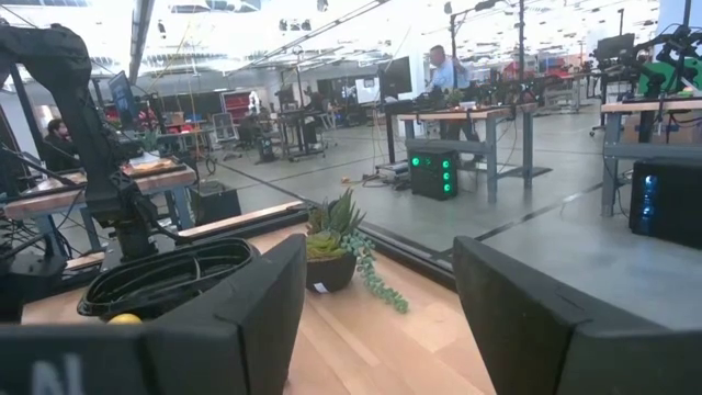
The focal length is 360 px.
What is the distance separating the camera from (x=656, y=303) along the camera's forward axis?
1587mm

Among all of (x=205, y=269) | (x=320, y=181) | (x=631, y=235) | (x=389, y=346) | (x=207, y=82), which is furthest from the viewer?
(x=207, y=82)

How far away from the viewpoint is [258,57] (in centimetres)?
445.9

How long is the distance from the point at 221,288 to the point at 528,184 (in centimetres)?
380.4

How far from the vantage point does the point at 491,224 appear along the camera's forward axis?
2.604 metres

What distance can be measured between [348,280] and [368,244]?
0.060 metres

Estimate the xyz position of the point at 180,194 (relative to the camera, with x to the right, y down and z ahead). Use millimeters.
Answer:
(-847, -8, 1775)

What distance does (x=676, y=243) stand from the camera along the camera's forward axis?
207.9 cm

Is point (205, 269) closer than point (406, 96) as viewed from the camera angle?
Yes

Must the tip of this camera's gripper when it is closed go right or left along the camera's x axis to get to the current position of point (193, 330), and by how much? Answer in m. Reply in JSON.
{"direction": "left", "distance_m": 0.030}

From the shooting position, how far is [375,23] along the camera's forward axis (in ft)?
14.862

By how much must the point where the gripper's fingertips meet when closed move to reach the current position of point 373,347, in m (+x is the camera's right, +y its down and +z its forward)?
(0.015, 0.144, 0.274)

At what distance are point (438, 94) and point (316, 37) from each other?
212.4 centimetres

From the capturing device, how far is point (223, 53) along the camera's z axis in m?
4.339

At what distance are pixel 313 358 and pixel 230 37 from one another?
469.4cm

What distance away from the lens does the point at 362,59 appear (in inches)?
182.27

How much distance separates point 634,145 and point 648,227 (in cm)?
54.4

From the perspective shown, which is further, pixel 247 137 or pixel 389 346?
pixel 247 137

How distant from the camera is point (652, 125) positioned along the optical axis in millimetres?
2437

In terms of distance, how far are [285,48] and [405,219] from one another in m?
2.904

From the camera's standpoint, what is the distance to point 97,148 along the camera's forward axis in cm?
58.7

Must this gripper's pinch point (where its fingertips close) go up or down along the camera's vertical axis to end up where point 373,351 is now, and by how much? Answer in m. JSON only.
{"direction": "down", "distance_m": 0.146}

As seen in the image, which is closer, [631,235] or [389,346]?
[389,346]

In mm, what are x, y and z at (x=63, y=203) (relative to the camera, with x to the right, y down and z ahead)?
(-1180, 30, 1451)

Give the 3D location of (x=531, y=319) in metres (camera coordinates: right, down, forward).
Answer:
(0.035, 0.024, 0.068)

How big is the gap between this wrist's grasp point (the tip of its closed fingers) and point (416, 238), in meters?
2.443

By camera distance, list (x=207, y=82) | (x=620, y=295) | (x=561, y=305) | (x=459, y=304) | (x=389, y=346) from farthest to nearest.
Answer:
(x=207, y=82), (x=620, y=295), (x=459, y=304), (x=389, y=346), (x=561, y=305)
